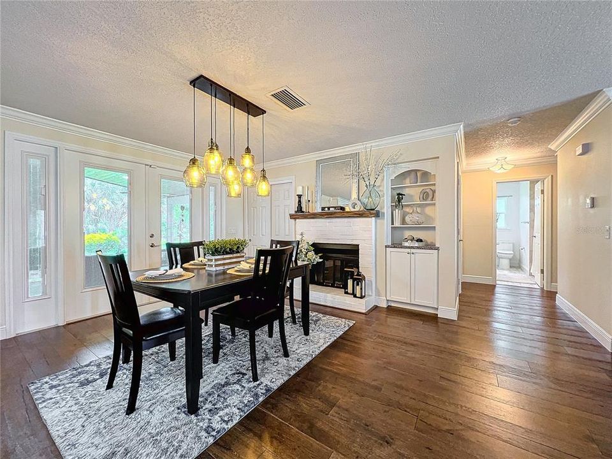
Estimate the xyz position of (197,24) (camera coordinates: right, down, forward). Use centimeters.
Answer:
(-68, -129, 160)

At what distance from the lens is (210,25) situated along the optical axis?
63.4 inches

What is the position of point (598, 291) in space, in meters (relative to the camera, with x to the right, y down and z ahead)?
(3.16, 0.66, 2.74)

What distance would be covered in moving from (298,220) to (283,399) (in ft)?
10.1

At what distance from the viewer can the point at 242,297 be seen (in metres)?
2.84

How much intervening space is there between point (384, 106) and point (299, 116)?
958 millimetres

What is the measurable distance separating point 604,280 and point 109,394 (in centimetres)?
461

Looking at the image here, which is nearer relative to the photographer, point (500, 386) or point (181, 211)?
point (500, 386)

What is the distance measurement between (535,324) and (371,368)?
2.48 meters

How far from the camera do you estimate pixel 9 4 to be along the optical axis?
57.0 inches

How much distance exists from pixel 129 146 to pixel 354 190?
11.3 ft

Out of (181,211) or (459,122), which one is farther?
(181,211)

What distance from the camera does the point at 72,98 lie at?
8.27 ft

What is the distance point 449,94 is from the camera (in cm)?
246

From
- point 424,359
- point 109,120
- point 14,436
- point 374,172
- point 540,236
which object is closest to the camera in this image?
point 14,436

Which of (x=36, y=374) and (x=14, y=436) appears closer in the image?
(x=14, y=436)

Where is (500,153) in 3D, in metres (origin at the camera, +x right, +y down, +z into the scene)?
(3.49, -1.36, 4.55)

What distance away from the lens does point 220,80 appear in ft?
7.28

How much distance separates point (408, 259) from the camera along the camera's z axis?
11.9ft

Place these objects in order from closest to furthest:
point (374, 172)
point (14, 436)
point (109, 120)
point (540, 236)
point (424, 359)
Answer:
point (14, 436), point (424, 359), point (109, 120), point (374, 172), point (540, 236)

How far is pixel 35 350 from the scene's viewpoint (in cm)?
248

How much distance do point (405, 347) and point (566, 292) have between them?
2.90 meters

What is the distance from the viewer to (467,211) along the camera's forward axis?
5508mm
